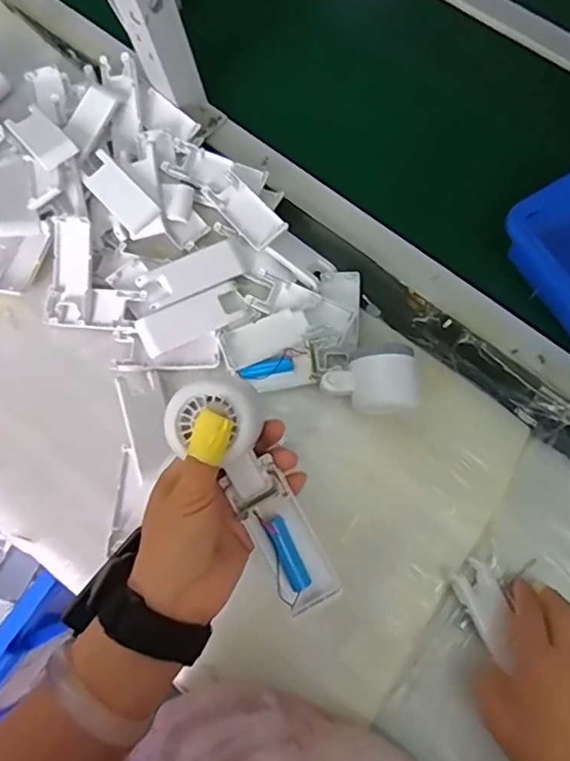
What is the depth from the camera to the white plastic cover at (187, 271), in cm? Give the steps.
Edges: (146, 294), (247, 250)
Physical size across the view ≈ 10.7 cm
Apparent size = sqrt((247 - 146)^2 + (294 - 250)^2) = 110 px
Focal length ≈ 570 px
Distance from the camera = focal length * physical size / apparent size = 570 * 10.7 / 110 = 55.4 cm
